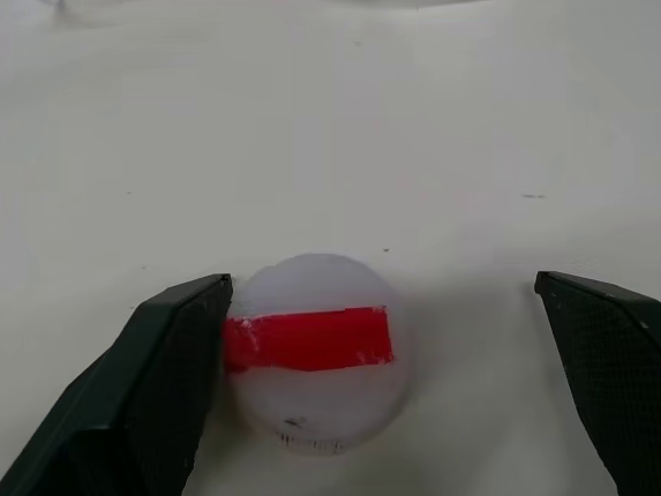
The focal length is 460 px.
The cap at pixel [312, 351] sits 3 inches from the camera.
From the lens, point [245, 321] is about 3 inches away.
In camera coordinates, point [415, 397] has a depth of 4 inches.
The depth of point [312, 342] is 3 inches.
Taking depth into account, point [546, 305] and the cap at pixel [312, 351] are 2 inches apart.
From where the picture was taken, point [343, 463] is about 3 inches away.
